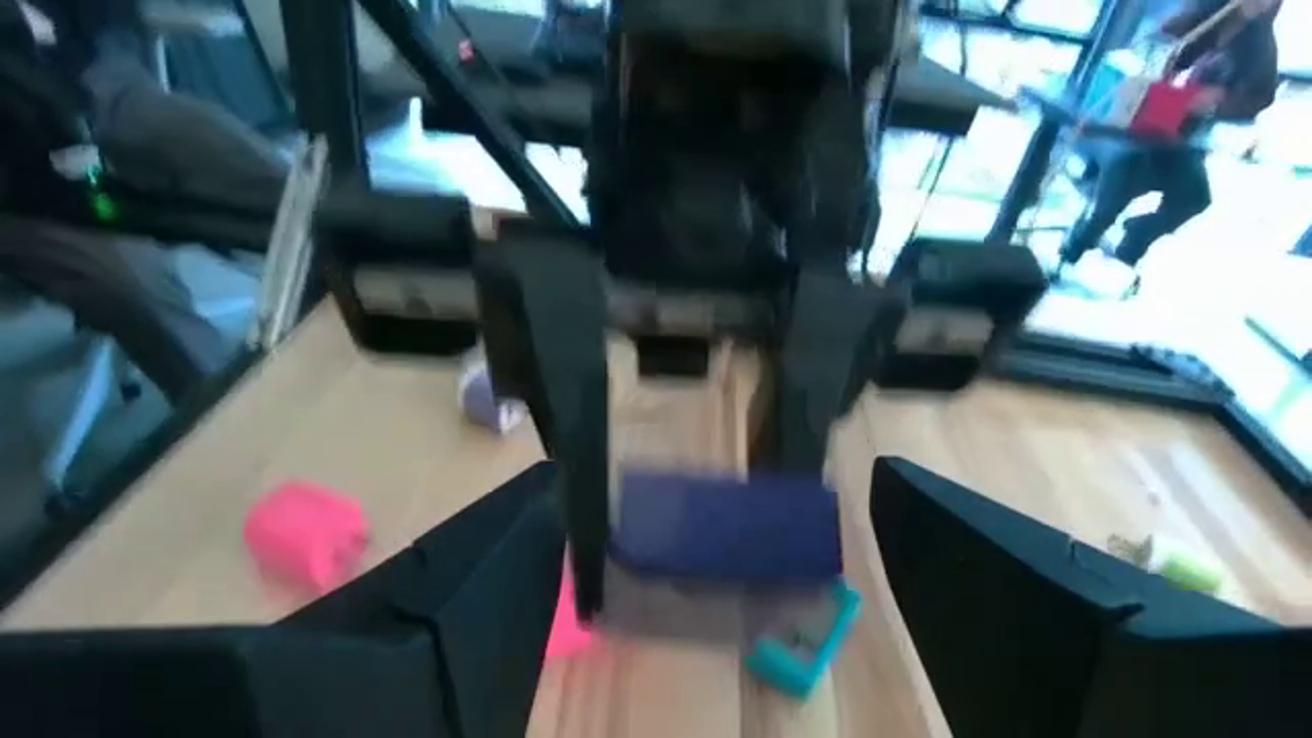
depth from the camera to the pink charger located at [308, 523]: 29.7 centimetres.
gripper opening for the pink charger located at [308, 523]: 5.2 centimetres.
